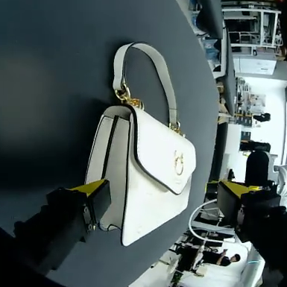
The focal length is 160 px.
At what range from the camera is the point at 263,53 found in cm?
277.5

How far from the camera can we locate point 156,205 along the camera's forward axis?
180 millimetres

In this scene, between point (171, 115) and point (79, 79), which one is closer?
point (79, 79)

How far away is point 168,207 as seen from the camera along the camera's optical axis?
21.2 centimetres

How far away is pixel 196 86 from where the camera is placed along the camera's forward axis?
42.5cm

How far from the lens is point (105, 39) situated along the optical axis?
14.6cm

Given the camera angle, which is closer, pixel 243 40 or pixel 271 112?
pixel 243 40

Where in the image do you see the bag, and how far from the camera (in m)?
(148,174), 0.153 m

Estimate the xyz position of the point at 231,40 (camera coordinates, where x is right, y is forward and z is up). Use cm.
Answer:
(206.1, 274.7, 247.6)

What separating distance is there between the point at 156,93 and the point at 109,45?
4.78 inches

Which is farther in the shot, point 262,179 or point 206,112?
point 206,112

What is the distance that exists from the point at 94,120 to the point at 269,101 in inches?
235.28

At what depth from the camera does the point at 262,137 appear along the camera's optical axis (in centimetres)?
414.7

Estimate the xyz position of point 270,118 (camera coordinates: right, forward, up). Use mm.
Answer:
(4285, 4018, 740)

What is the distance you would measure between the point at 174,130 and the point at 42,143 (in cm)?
24.3

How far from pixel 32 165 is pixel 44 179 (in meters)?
0.018

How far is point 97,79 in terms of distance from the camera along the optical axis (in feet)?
0.499

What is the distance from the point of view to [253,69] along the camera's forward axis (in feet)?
11.078
